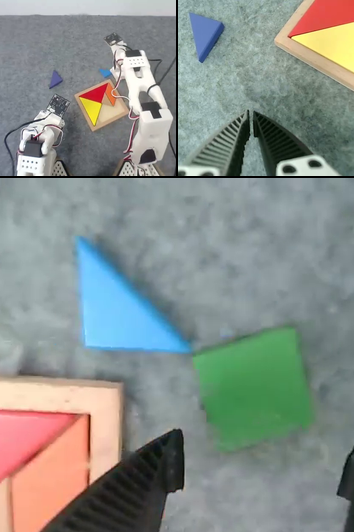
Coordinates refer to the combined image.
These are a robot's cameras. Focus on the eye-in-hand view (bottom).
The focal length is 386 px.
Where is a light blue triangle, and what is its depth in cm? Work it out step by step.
Pixel: (117, 315)
Opposite edges: (84, 343), (137, 291)
Apparent size = √((137 - 84)² + (343 - 291)²) = 74 px
Physical size ≈ 2.6 cm
Depth = focal length · physical size / apparent size = 386 · 2.6 / 74 = 13.6 cm
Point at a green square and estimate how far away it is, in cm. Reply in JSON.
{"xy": [253, 386], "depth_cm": 14.1}
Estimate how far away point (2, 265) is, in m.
0.13
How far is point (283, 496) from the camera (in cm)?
16.0
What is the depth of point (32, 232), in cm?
13.0
